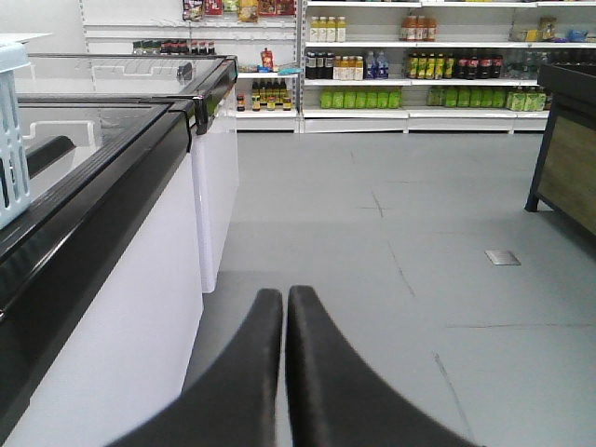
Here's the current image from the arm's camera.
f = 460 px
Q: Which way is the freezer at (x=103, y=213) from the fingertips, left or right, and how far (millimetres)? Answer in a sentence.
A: To line the gripper up with the freezer at (x=103, y=213), it needs to move 178 millimetres left.
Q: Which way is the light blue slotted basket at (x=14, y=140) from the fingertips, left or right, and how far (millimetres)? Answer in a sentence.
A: To line the gripper up with the light blue slotted basket at (x=14, y=140), it needs to move 231 millimetres left.
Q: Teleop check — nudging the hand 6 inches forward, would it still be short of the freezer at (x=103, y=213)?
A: Yep.
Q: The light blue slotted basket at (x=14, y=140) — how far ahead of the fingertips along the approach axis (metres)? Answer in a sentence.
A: Ignoring sideways offset, the light blue slotted basket at (x=14, y=140) is ahead of the fingertips along the gripper's axis by 0.297 metres.
